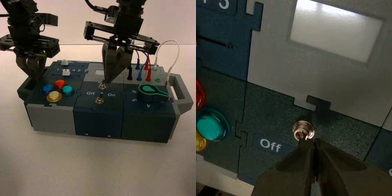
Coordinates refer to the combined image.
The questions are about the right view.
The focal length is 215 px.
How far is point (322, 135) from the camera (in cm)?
15.9
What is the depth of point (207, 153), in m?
0.204
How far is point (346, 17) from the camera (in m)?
0.120
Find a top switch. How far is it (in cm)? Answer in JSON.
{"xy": [303, 131], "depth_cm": 15.6}
